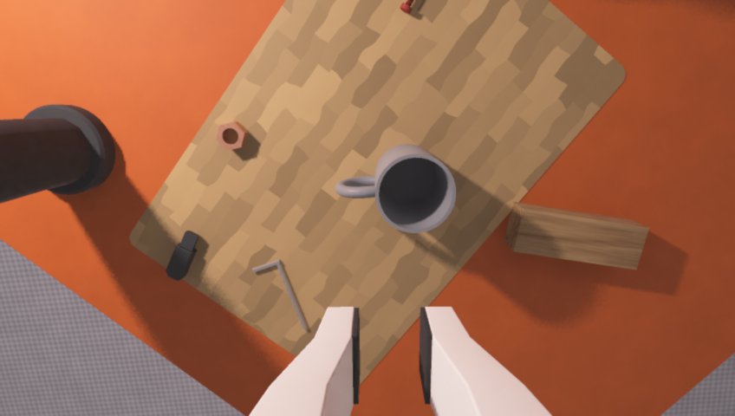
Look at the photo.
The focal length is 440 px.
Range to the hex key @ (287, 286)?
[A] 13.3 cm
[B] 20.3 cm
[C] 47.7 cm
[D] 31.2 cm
[C]
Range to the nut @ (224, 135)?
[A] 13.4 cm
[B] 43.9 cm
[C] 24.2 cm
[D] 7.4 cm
[B]
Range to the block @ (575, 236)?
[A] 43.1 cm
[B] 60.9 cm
[A]
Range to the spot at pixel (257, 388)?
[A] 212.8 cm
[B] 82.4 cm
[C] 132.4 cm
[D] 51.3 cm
[D]
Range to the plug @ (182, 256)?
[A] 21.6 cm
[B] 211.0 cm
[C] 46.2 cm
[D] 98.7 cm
[C]
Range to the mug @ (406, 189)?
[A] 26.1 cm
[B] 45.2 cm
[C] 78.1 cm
[B]
